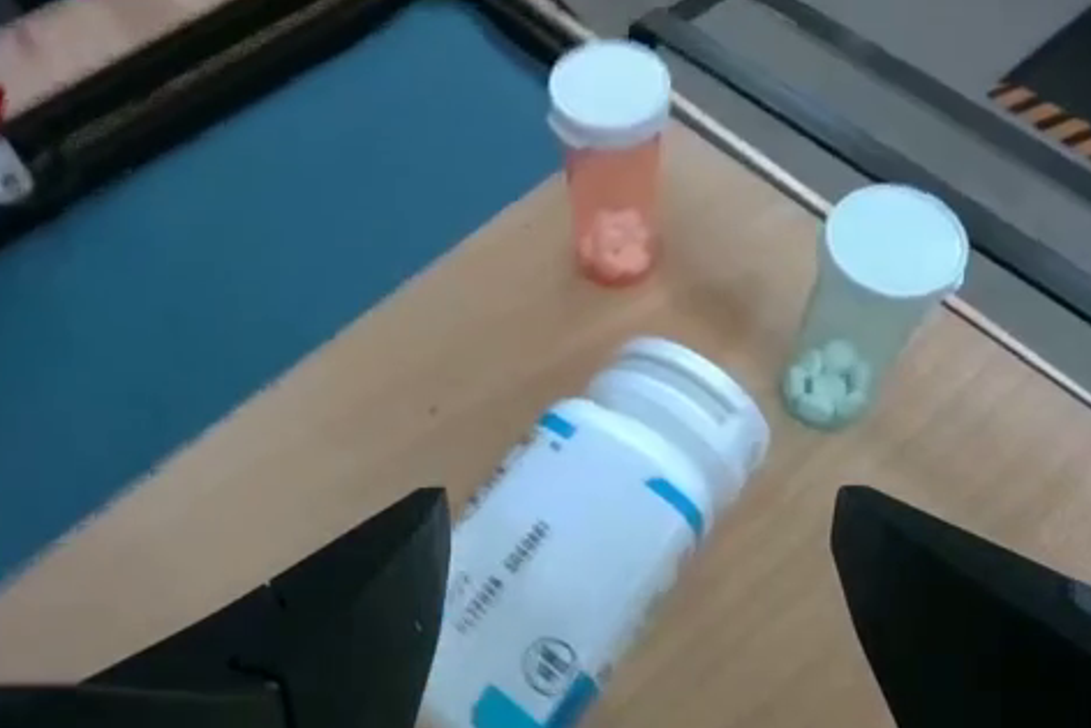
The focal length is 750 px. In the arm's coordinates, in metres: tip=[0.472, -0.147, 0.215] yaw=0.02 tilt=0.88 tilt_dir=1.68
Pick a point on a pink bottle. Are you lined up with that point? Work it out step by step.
Pink bottle: pixel (611, 79)
Where the gripper would land, going straight down: (669, 636)
Gap right in the picture ≈ -0.008 m
Gap up in the picture ≈ 0.103 m
Picture right, in the arm's axes = (cos(yaw), sin(yaw)) = (cos(0.02), sin(0.02)) = (1.000, 0.020)
Picture up, in the arm's axes = (-sin(yaw), cos(yaw)) = (-0.020, 1.000)
Move = gap right · picture right + gap up · picture up = -0.008 · (1.000, 0.020) + 0.103 · (-0.020, 1.000) = (-0.010, 0.103) m
Goal = tip + move = (0.472, -0.147) + (-0.010, 0.103) = (0.462, -0.044) m
Distance to move = √((-0.010)² + 0.103²) = 0.103 m
Lined up (within 0.02 m)? 0.103 ≥ 0.02, so no
